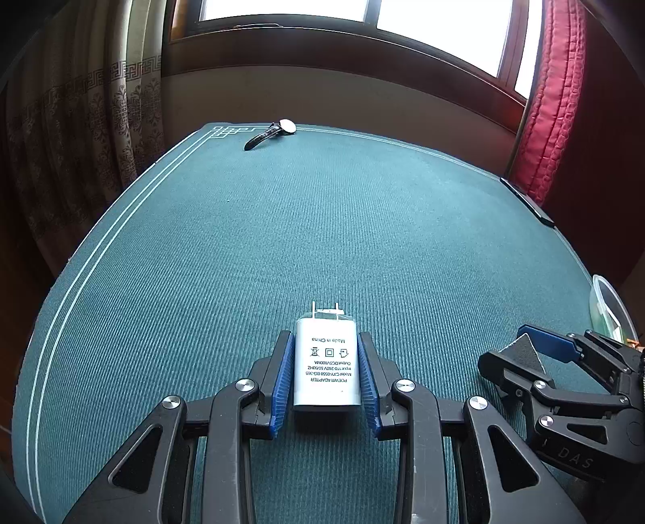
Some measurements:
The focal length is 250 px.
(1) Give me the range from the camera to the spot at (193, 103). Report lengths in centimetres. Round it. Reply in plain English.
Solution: The spot at (193, 103) appears at a camera distance of 48 cm.
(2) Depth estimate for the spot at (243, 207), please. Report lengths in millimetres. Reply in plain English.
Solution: The camera is separated from the spot at (243, 207) by 203 mm.
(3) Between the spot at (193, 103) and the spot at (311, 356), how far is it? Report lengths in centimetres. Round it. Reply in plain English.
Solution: Between the spot at (311, 356) and the spot at (193, 103), the distance is 70 cm.
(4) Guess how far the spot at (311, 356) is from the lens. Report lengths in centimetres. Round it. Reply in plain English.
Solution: Relative to the camera, the spot at (311, 356) sits at a depth of 10 cm.
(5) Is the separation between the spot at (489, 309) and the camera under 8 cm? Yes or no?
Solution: no
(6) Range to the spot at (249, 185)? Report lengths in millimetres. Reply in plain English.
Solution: Looking through the camera, the spot at (249, 185) is about 230 mm away.
